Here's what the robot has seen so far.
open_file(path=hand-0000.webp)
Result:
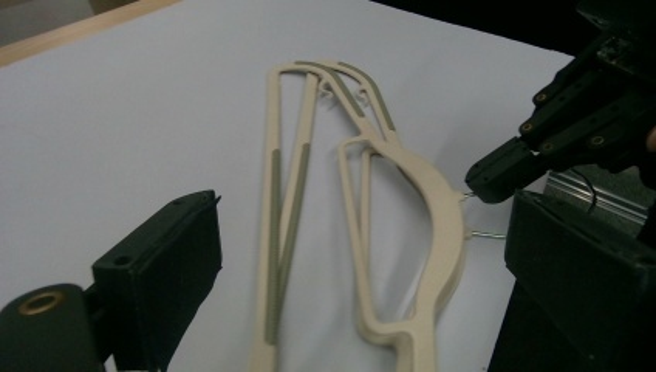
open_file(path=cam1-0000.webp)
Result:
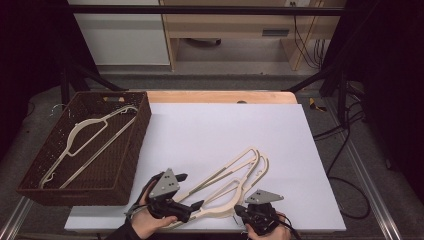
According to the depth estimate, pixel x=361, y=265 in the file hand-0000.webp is 209 mm from the camera.
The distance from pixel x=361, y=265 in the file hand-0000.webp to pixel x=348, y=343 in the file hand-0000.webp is 46 mm.
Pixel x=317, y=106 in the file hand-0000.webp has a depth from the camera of 318 mm.
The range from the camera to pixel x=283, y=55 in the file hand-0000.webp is 378 mm.
